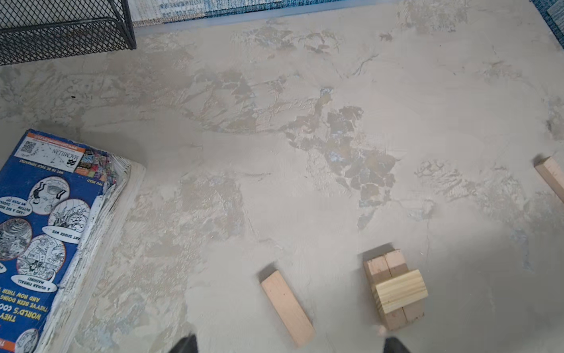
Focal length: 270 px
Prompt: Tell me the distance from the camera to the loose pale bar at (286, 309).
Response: 0.298 meters

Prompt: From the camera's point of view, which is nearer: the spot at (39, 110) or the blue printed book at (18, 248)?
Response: The blue printed book at (18, 248)

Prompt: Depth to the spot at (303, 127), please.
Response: 0.383 meters

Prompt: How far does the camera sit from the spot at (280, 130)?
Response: 0.377 meters

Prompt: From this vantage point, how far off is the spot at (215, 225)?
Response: 0.329 meters

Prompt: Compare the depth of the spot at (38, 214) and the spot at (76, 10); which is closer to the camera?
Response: The spot at (38, 214)

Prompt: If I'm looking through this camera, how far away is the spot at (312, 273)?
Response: 0.326 meters

